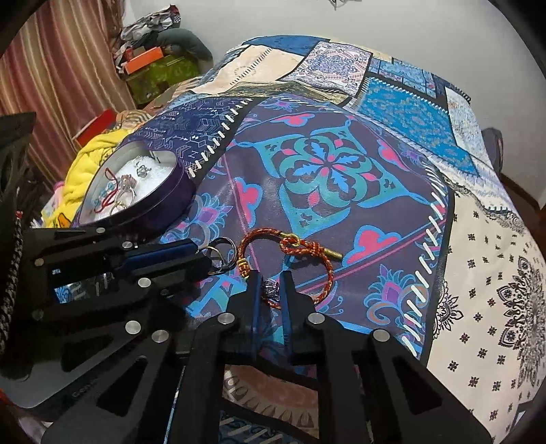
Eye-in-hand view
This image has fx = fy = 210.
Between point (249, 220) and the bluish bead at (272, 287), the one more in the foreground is the bluish bead at (272, 287).
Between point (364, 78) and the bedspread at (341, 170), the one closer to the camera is the bedspread at (341, 170).
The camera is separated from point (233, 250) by six inches.
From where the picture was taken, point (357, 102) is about twelve inches away.
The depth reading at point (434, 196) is five inches.
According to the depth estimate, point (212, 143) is eight inches from the camera.
